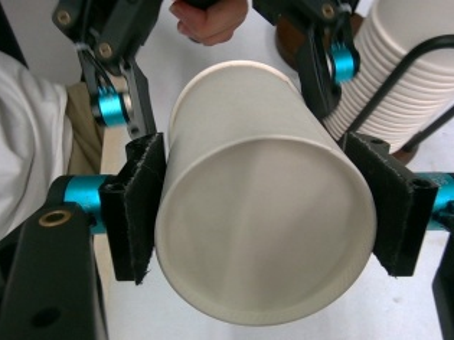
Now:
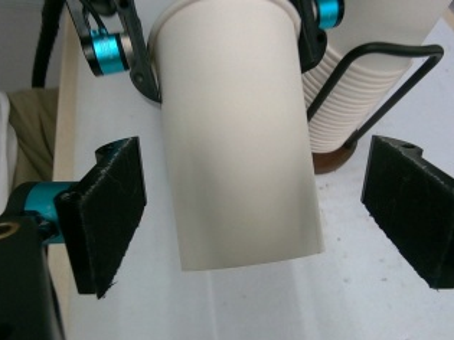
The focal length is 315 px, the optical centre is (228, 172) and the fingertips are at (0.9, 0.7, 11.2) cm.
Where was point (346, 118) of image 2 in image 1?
[407, 120]
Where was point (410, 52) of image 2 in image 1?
out of view
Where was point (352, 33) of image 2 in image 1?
[419, 25]
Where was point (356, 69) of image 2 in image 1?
[423, 66]
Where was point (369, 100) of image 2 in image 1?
[437, 100]
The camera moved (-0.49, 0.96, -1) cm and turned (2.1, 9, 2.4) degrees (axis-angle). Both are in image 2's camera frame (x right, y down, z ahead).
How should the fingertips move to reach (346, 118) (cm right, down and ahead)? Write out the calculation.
In image 1: (407, 120)
Lens distortion: small
Corrected for the turn = (407, 120) rotated by (-2.1, -9, -2.4) degrees = (344, 129)
Parallax in y = 129 − 118 = 11 px
Pixels from centre = 129 − 172 = -43 px
Depth = (focal length × move down − pixels from centre × move ahead) / parallax = (315 × 0.96 − (-43) × (-1)) / 11 = (302.4 − 43) / 11 = 259.4 / 11 = 23.6 cm
Right of the camera = (x − centre x) × depth / focal length = (346 − 228) × 23.6 / 315 = 8.8 cm
Down from the camera = (y − centre y) × depth / focal length = (118 − 172) × 23.6 / 315 = -4.0 cm
Offset = (right, down, depth) − fingertips = (8.8, -4.0, 23.6) − (0.9, 0.7, 11.2) = (7.9, -4.7, 12.4) cm
If I closed now, would that point be between the fingertips? no
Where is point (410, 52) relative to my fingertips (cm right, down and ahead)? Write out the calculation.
In image 1: out of view, so can't triangulate
Depth ≈ 17.5 cm
Right of the camera = (x − centre x) × depth / focal length = (410 − 228) × 17.5 / 315 = 10.1 cm
Down from the camera = (y − centre y) × depth / focal length = (52 − 172) × 17.5 / 315 = -6.7 cm
Offset = (right, down, depth) − fingertips = (10.1, -6.7, 17.5) − (0.9, 0.7, 11.2) = (9.2, -7.4, 6.3) cm
If I closed now, would that point be between the fingertips? no
